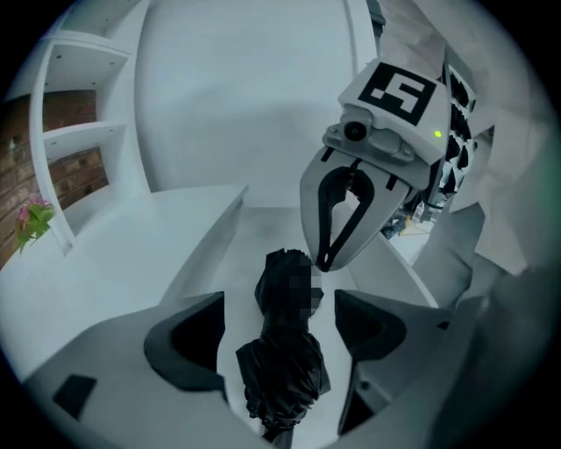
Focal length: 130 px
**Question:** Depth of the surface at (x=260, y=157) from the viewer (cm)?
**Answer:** 48.7 cm

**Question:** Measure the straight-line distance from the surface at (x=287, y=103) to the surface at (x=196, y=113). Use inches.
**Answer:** 13.9 in

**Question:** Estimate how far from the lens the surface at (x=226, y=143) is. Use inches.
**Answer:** 17.7 in

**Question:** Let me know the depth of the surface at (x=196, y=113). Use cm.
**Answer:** 37.3 cm

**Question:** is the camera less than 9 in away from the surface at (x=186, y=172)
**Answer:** no

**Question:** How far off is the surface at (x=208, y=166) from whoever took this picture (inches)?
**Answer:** 19.6 in

